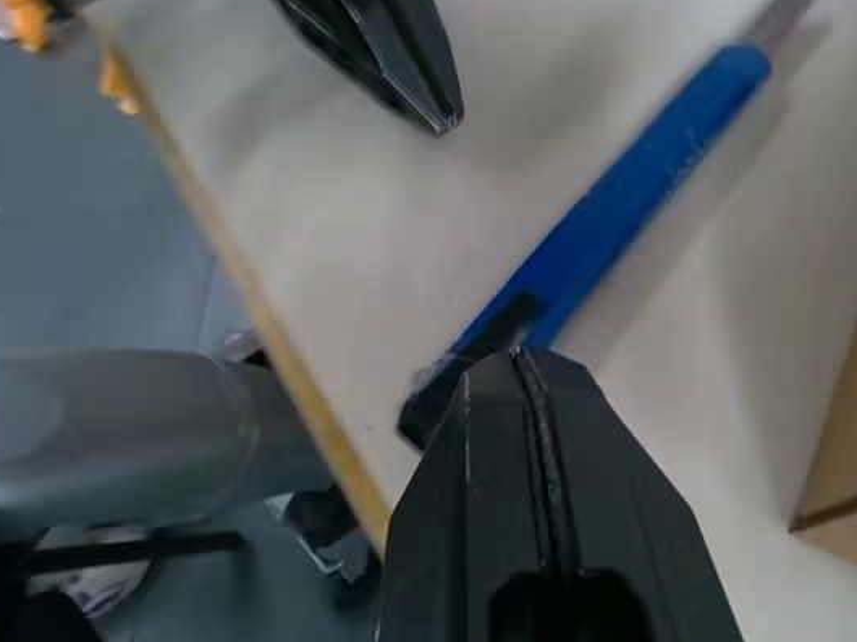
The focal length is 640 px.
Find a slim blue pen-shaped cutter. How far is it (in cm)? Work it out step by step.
Pixel: (534, 304)
Opposite edges: (585, 196), (633, 238)
Size in the image = sqrt((633 - 585)^2 + (238 - 196)^2) = 64 px
Physical size ≈ 1.4 cm
Depth = focal length * physical size / size in the image = 640 * 1.4 / 64 = 14.0 cm
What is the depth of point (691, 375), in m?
0.14
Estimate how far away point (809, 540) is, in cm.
11.5
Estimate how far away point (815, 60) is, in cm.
16.1
